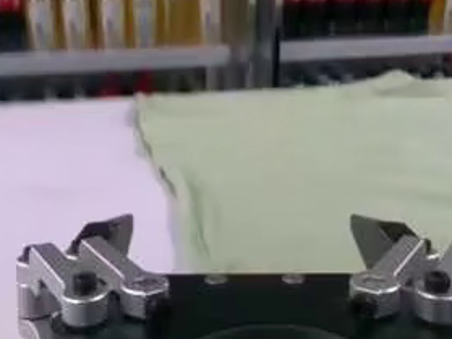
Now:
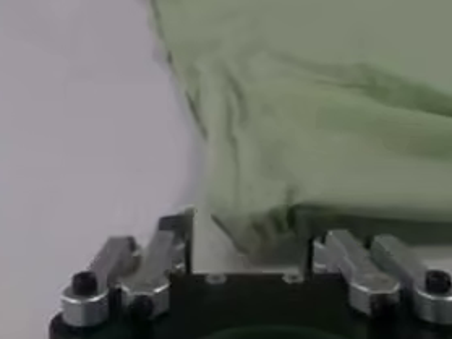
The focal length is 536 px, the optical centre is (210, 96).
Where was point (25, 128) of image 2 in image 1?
out of view
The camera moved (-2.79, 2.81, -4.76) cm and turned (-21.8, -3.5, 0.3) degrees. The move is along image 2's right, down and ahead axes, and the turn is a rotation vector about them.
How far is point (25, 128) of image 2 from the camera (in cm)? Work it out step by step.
Match in image 1: out of view, so can't triangulate
Depth by eye ~ 33.6 cm
